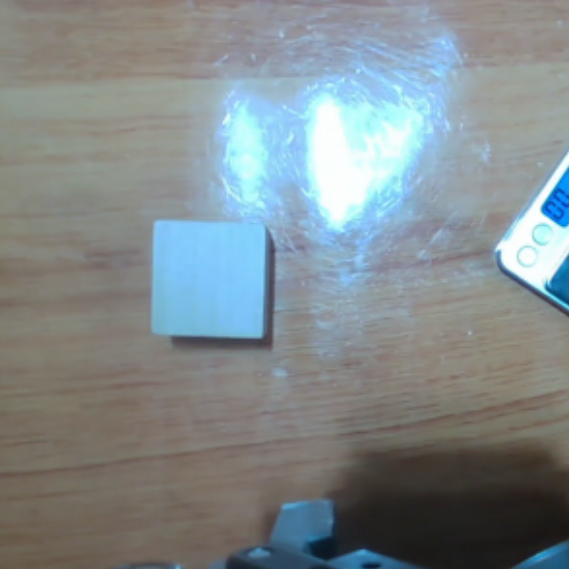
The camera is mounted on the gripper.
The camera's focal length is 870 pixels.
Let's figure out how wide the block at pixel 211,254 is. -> 50 millimeters
